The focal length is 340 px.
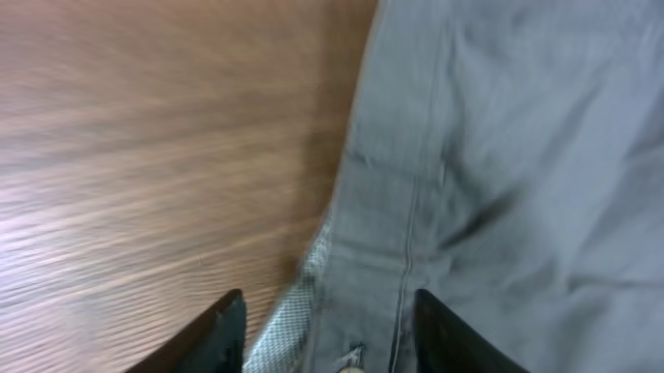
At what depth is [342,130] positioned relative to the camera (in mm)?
149

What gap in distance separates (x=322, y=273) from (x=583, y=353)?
148 millimetres

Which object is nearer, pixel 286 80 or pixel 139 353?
pixel 139 353

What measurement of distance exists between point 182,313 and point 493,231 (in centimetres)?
14.1

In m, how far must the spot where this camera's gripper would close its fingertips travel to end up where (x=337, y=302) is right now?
0.043

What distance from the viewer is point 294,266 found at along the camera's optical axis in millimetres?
137

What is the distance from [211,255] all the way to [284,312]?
0.119ft

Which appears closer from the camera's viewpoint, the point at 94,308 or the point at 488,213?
the point at 94,308

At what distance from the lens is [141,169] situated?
12.5 centimetres

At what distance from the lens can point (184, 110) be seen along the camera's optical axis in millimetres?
131

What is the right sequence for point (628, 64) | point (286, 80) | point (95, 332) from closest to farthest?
point (95, 332), point (286, 80), point (628, 64)

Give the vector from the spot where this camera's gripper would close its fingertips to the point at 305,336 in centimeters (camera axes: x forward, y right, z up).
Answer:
(3.7, -1.0, -2.5)

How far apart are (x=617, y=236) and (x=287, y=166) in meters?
0.188

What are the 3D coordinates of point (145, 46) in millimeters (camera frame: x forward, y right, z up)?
(129, -73, 55)

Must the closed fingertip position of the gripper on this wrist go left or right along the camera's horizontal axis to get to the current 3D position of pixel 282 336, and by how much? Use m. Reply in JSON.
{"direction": "left", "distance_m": 0.019}

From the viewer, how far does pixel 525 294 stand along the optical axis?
166 millimetres

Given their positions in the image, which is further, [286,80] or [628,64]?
[628,64]

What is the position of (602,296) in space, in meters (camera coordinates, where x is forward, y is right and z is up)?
(0.180, 0.145, -0.059)

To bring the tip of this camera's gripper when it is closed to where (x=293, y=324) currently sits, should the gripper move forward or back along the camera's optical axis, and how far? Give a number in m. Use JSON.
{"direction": "forward", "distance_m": 0.036}

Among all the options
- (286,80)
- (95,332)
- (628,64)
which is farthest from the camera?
(628,64)

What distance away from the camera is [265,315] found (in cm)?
13.2

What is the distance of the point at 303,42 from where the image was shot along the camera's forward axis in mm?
148

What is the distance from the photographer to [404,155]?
0.153 meters

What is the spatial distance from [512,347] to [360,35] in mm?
167

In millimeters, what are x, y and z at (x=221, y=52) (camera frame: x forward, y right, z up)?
(137, -46, 55)

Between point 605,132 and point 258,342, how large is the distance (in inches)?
8.49

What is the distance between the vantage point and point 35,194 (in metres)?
0.115
